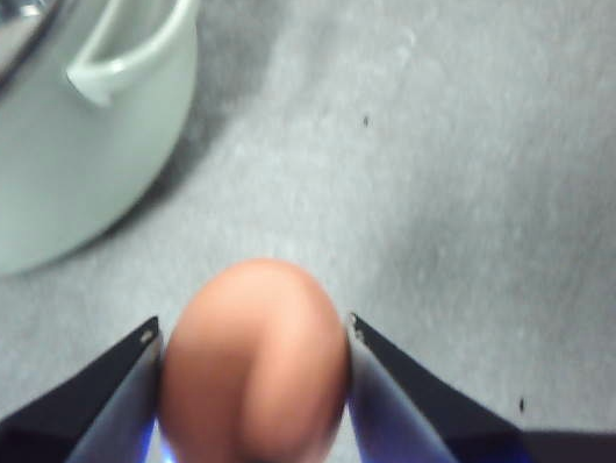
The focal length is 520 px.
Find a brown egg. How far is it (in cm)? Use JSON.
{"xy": [256, 370], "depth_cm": 10.1}
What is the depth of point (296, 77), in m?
0.316
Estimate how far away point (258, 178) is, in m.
0.304
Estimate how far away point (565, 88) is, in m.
0.282
